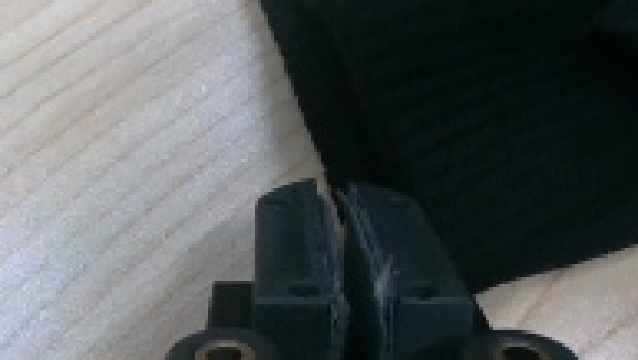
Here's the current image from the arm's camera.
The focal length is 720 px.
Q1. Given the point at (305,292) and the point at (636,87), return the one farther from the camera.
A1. The point at (636,87)

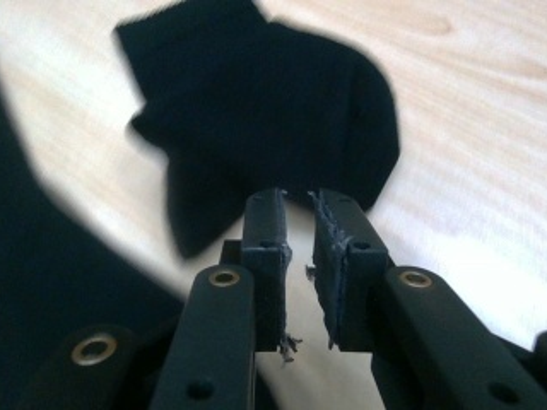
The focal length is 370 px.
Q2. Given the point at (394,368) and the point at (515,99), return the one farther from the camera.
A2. The point at (515,99)

